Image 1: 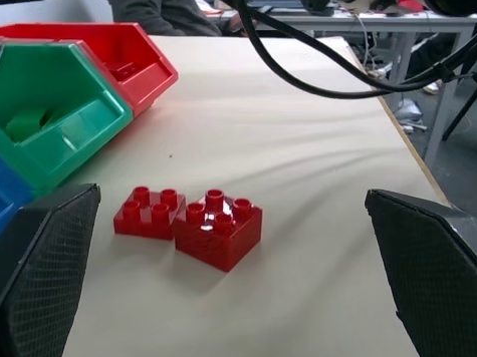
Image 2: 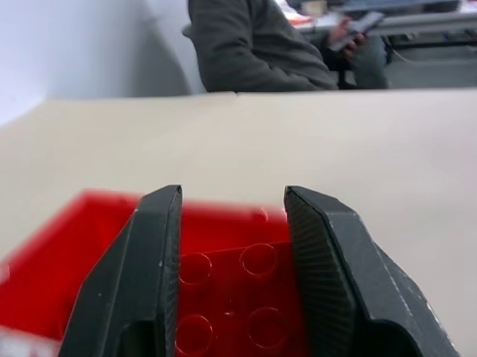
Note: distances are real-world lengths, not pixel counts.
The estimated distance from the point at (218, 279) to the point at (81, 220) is 197 mm.
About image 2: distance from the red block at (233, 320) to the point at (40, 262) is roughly 183 mm
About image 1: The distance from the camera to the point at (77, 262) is 81 mm.
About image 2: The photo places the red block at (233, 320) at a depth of 82 mm.
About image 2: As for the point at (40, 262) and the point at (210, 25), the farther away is the point at (210, 25).
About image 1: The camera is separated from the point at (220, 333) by 157 mm.
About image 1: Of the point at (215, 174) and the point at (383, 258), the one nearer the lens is the point at (383, 258).
